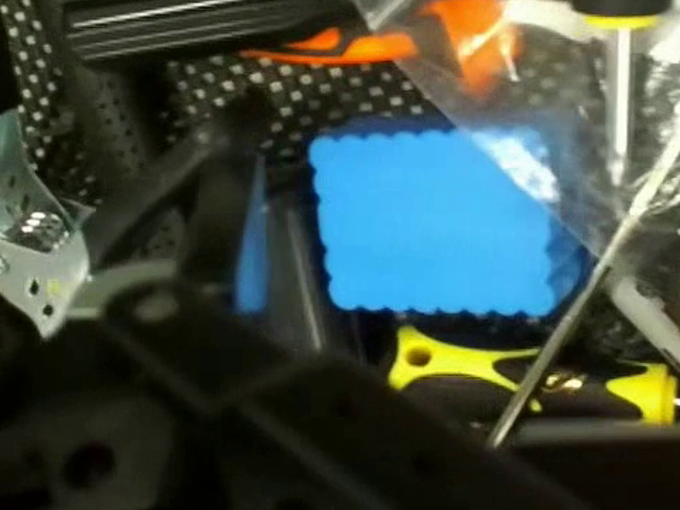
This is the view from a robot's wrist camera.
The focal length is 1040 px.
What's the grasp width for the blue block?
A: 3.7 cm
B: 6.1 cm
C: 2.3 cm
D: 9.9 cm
B
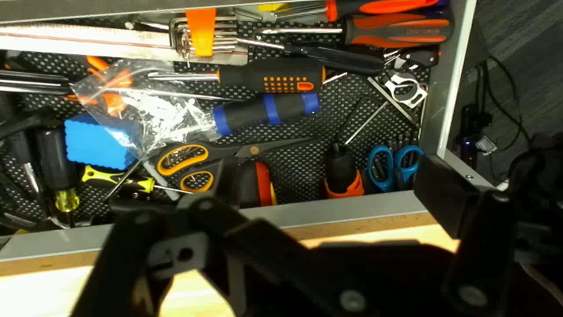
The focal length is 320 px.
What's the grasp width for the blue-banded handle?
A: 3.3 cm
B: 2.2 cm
A
